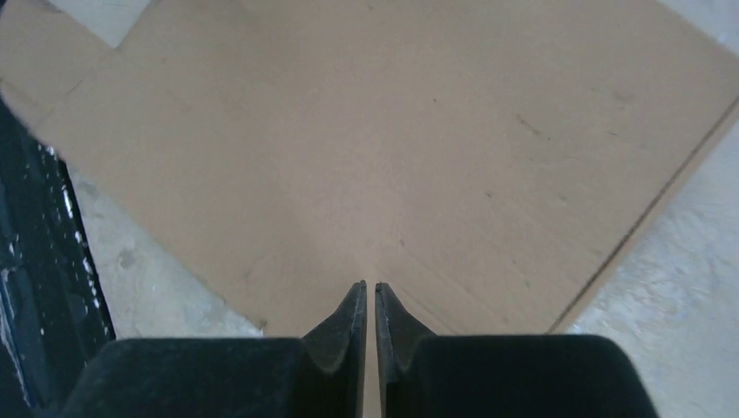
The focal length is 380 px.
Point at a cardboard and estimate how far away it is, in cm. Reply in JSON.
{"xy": [437, 147], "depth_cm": 17.8}
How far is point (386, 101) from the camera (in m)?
0.18
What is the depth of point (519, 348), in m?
0.03
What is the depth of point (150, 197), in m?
0.18
